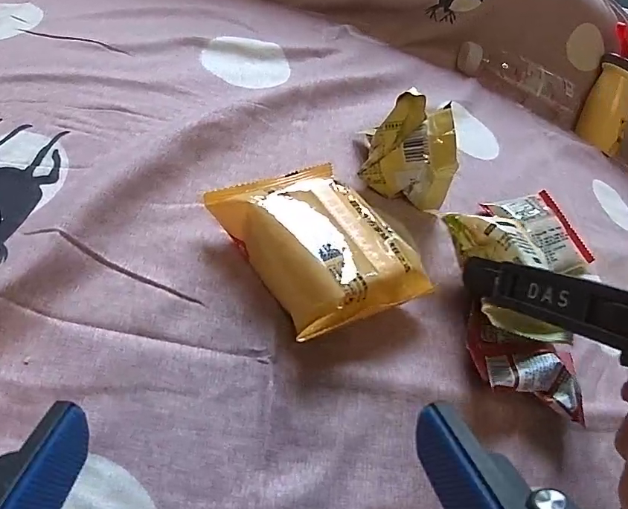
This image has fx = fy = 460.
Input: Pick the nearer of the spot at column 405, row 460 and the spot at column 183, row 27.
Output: The spot at column 405, row 460
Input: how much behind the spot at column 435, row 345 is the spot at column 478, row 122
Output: About 16.9 centimetres
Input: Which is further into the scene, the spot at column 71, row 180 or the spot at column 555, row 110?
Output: The spot at column 555, row 110
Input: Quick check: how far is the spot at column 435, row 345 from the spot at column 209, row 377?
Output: About 11.2 centimetres
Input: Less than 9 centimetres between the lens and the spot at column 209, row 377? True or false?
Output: False
